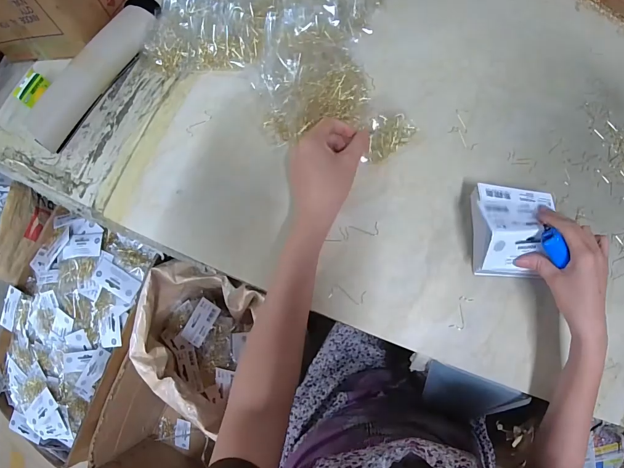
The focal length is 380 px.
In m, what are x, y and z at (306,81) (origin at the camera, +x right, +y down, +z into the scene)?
(-0.009, -0.182, 0.424)

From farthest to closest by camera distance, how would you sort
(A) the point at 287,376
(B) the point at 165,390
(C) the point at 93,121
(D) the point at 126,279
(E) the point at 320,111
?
1. (D) the point at 126,279
2. (B) the point at 165,390
3. (C) the point at 93,121
4. (E) the point at 320,111
5. (A) the point at 287,376

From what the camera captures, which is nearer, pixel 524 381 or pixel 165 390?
pixel 524 381

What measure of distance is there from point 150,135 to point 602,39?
0.802 meters

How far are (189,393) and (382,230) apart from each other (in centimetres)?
43.2

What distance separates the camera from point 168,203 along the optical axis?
446 mm

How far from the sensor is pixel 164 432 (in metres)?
1.031

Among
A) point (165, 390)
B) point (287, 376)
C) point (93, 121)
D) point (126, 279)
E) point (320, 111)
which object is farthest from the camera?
point (126, 279)

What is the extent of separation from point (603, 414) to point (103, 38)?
90.1 cm

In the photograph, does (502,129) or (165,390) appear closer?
(502,129)

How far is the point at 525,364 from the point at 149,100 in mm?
607

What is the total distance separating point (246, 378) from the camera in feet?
1.088

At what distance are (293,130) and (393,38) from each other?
8.90 inches

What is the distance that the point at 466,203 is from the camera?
16.72 inches

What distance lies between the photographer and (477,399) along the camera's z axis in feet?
1.332

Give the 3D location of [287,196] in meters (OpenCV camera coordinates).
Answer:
(-0.028, -0.044, 0.436)

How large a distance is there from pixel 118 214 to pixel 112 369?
0.403 m

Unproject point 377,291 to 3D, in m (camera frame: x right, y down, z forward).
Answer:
(0.072, 0.063, 0.407)

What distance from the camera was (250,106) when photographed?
47.0 centimetres

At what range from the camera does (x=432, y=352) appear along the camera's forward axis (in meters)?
0.394

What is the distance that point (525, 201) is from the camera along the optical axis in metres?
0.384

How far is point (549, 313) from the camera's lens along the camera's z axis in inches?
15.30

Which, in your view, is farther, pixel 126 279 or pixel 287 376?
pixel 126 279
